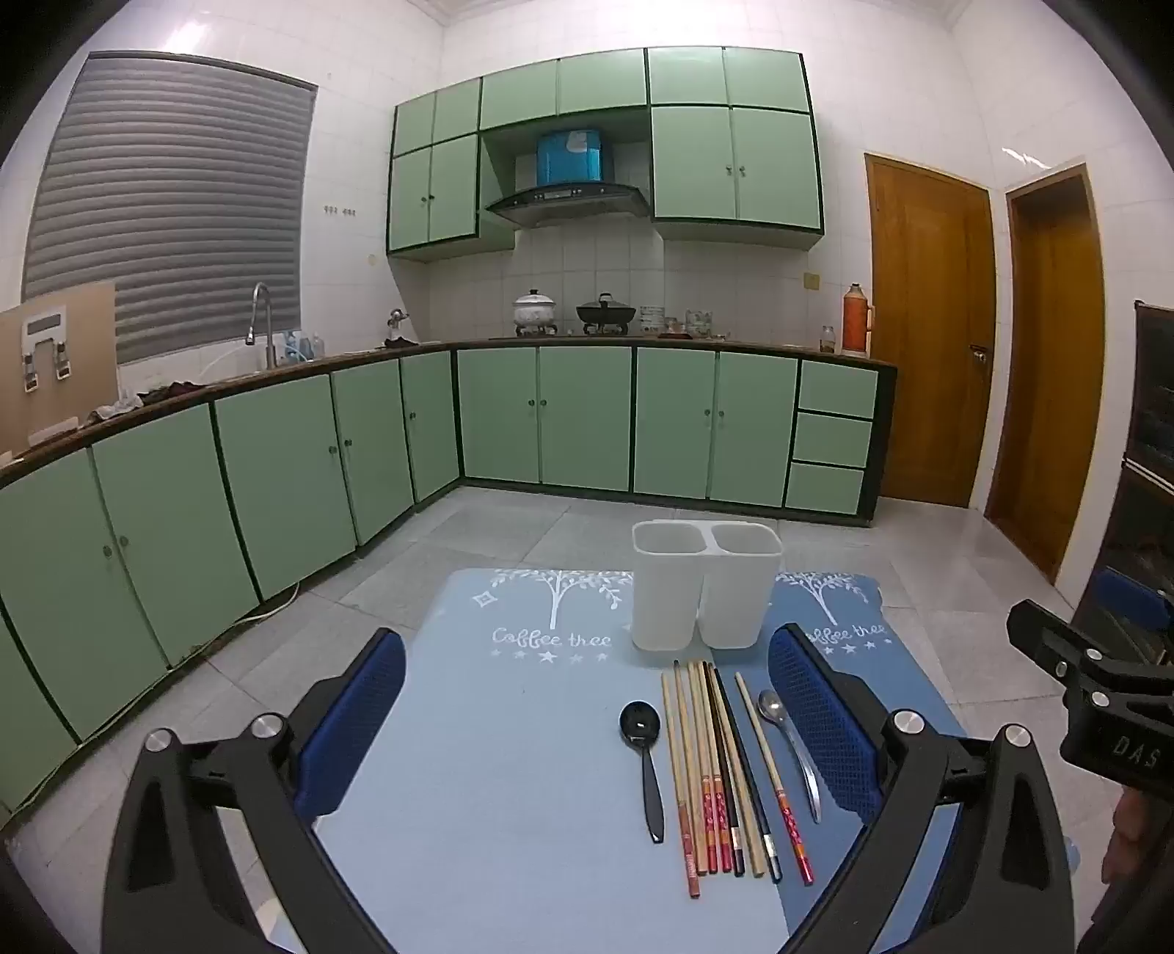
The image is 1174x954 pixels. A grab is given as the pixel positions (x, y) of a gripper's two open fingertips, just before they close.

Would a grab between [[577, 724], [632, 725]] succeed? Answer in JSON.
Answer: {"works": false, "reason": "finger_hits_object"}

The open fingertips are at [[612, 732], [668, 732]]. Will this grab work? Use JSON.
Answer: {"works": true}

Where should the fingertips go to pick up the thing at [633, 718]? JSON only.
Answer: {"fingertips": [[608, 729], [670, 726]]}

